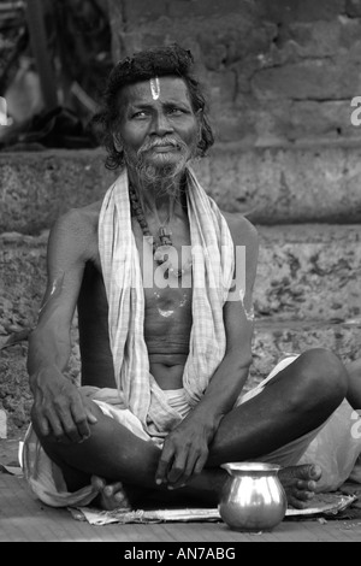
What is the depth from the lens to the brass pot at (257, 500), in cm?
656.7
